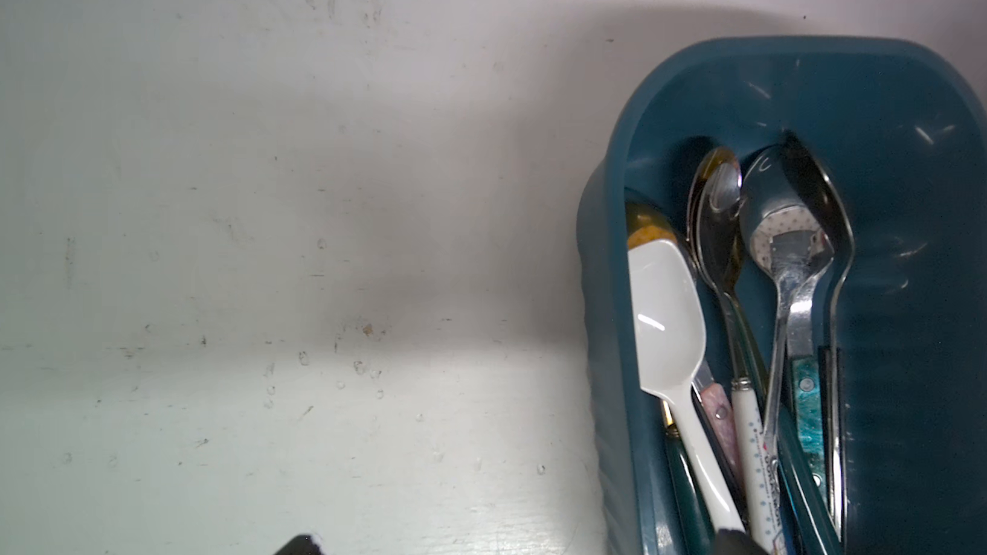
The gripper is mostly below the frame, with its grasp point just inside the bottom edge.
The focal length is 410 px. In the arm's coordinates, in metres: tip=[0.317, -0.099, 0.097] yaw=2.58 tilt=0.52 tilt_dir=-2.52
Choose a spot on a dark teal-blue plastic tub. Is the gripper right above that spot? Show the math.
Dark teal-blue plastic tub: at (871, 99)
Where the gripper would land: (479, 443)
Offset right in the image ≈ 0.156 m
Offset up in the image ≈ 0.136 m
Image right, in the arm's axes = (cos(yaw), sin(yaw)) = (cos(2.58), sin(2.58)) = (-0.846, 0.533)
Image up, in the arm's axes = (-sin(yaw), cos(yaw)) = (-0.533, -0.846)
Move = offset right · image right + offset up · image up = 0.156 · (-0.846, 0.533) + 0.136 · (-0.533, -0.846) = (-0.204, -0.032) m
Goal = tip + move = (0.317, -0.099) + (-0.204, -0.032) = (0.113, -0.131) m
Length of the move = √((-0.204)² + (-0.032)²) = 0.206 m
Lined up (within 0.02 m)? 0.206 ≥ 0.02, so no
